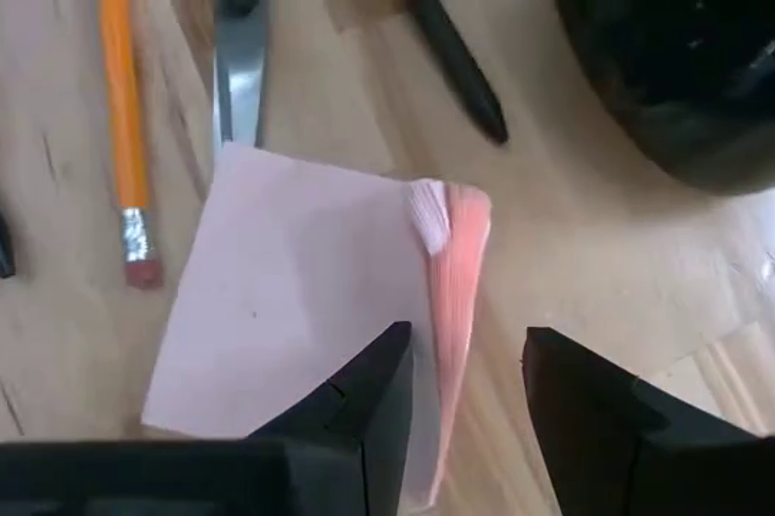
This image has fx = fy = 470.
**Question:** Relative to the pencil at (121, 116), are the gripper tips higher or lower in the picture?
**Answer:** lower

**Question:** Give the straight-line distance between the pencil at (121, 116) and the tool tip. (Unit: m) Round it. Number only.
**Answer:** 0.12

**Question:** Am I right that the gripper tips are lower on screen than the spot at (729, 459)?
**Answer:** no

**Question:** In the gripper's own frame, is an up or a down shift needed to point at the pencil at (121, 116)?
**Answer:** up

